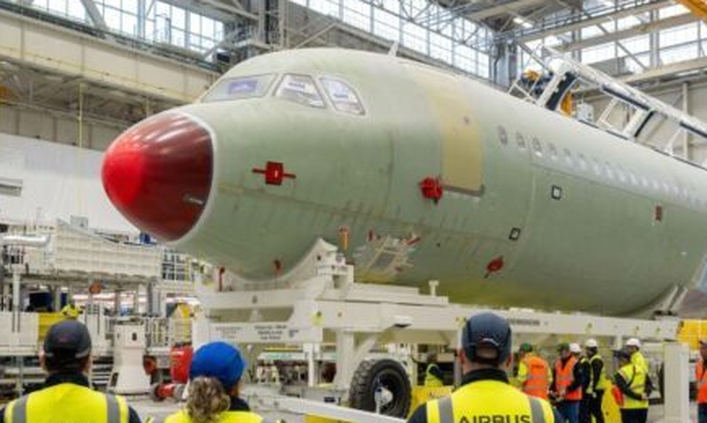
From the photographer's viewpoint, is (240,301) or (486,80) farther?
(486,80)

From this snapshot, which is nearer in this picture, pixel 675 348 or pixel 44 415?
pixel 44 415

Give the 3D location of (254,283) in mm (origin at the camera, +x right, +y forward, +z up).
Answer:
(-1248, 13555, -917)

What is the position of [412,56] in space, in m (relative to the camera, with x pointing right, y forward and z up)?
(2.49, 44.71, 6.52)

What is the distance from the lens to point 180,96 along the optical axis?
37.9 m

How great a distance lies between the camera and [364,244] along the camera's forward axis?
13.5 m

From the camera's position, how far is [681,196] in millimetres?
19620

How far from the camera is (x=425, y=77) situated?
14.5 metres

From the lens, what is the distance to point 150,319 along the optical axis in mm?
30850

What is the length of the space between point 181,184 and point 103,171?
114cm

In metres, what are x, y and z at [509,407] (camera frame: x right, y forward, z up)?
(0.62, 4.30, -0.78)

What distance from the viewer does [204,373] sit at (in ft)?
13.7

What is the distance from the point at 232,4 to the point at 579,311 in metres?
24.7

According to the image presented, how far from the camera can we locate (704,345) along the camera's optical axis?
14117 mm

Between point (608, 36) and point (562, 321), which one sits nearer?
point (562, 321)

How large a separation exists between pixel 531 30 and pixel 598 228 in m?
33.7

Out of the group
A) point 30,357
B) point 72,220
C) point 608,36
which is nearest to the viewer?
point 30,357

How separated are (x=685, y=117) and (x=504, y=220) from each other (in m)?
12.3

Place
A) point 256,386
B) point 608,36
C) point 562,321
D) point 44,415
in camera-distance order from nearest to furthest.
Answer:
point 44,415 → point 256,386 → point 562,321 → point 608,36

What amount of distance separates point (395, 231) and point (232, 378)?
9.49 metres

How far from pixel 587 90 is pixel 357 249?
1532 inches

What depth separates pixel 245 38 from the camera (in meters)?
40.5

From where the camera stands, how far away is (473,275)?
15.2 meters
